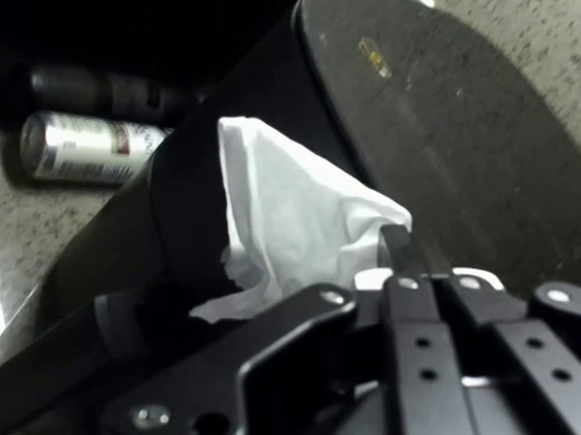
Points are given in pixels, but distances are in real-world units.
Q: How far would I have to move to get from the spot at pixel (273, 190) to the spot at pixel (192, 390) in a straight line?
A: The distance is about 94 mm.
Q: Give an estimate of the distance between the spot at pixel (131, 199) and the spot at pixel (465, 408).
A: roughly 283 mm
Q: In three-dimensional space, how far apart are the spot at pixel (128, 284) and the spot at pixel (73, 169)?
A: roughly 160 mm
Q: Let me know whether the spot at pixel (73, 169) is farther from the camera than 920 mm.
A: no
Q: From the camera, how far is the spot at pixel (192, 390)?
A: The depth is 90 mm.
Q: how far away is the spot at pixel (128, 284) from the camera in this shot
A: The camera is 319 mm from the spot at pixel (128, 284).
